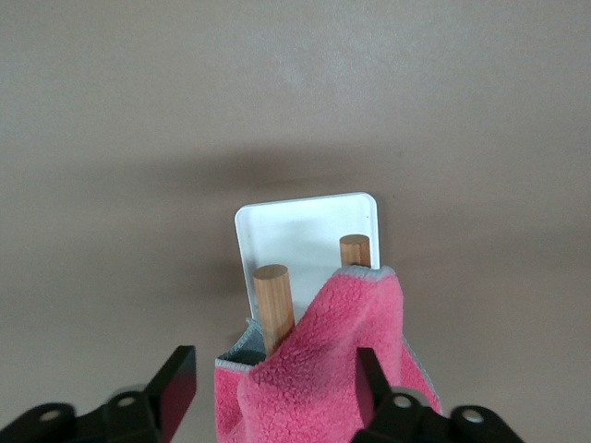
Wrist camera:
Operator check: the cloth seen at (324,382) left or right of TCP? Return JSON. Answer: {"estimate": "right"}
